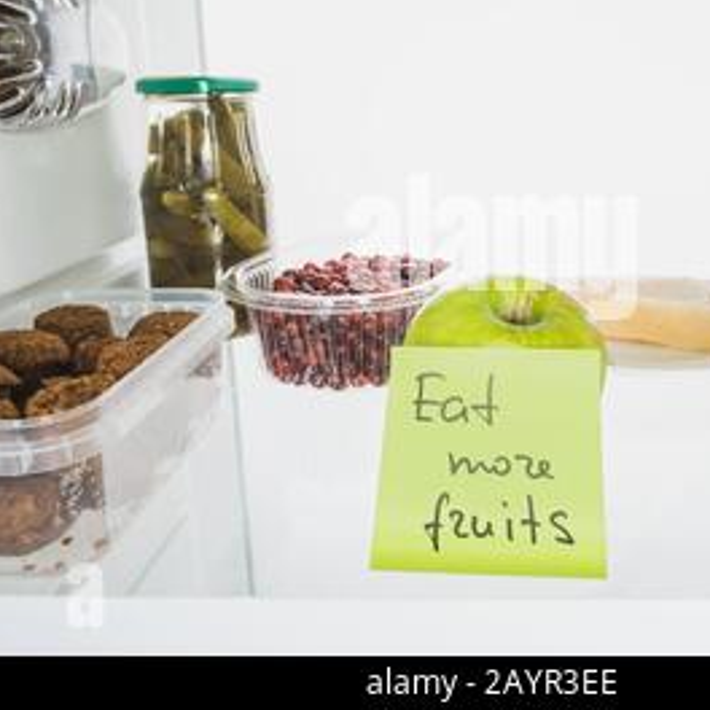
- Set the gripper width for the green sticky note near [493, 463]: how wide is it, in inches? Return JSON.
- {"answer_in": 3.4}
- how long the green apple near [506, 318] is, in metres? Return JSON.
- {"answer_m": 0.081}
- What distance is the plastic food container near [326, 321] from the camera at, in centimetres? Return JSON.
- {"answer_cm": 55.6}
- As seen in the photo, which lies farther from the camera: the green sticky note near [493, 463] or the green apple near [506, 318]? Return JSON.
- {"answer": "green apple"}
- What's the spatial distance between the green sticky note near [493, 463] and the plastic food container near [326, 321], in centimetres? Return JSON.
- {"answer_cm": 14.8}
